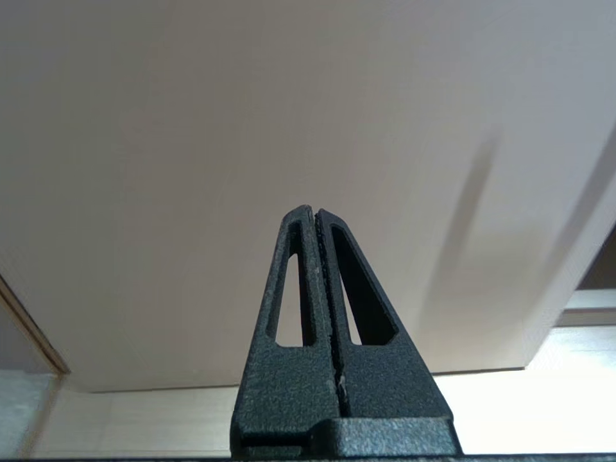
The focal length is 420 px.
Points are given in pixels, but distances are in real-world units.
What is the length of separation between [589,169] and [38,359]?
1049mm

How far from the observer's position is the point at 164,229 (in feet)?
1.964

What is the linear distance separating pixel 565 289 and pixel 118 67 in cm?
77.6

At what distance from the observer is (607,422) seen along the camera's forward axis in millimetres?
836

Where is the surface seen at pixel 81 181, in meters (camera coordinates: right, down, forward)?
(-0.305, -0.067, 0.537)

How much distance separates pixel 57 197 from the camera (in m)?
0.550

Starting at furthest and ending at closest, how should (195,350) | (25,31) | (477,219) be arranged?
(195,350)
(477,219)
(25,31)

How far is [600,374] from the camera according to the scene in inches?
35.66

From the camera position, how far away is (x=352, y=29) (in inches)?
17.72

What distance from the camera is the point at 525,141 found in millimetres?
556

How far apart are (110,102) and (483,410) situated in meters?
0.857

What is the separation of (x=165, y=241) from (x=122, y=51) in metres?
0.274

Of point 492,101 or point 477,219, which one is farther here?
point 477,219

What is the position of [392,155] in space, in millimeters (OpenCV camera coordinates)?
(107, -97, 552)

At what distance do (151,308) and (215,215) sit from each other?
0.802 ft

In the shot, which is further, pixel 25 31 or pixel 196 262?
pixel 196 262

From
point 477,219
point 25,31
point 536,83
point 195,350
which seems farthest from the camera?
point 195,350

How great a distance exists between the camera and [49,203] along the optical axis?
55.5 cm

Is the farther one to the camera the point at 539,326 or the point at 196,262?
the point at 539,326

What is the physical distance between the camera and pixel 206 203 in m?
0.575

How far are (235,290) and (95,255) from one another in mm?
228

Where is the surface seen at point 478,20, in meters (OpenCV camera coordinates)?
(0.178, -0.222, 0.456)

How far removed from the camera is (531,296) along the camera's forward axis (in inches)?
29.89
